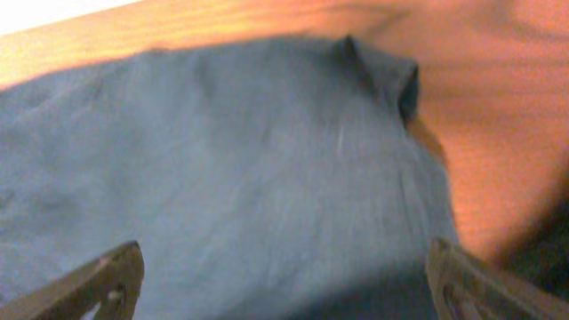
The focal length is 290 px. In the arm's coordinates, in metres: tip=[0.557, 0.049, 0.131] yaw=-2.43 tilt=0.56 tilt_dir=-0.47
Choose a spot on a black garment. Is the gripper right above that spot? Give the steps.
Black garment: at (229, 154)
Where the gripper would land: (322, 218)
Gap right in the image: about -0.080 m
Gap up in the image: about 0.052 m
Image right, in the arm's axes = (cos(yaw), sin(yaw)) = (cos(-2.43), sin(-2.43)) = (-0.757, -0.653)
Image up, in the arm's axes = (-sin(yaw), cos(yaw)) = (0.653, -0.757)
Move = gap right * image right + gap up * image up = -0.080 * (-0.757, -0.653) + 0.052 * (0.653, -0.757) = (0.095, 0.013) m
Target = tip + move = (0.557, 0.049) + (0.095, 0.013) = (0.652, 0.062) m
Distance to move = sqrt(0.095^2 + 0.013^2) = 0.096 m
Lined up (within 0.02 m)? 0.096 >= 0.02, so no
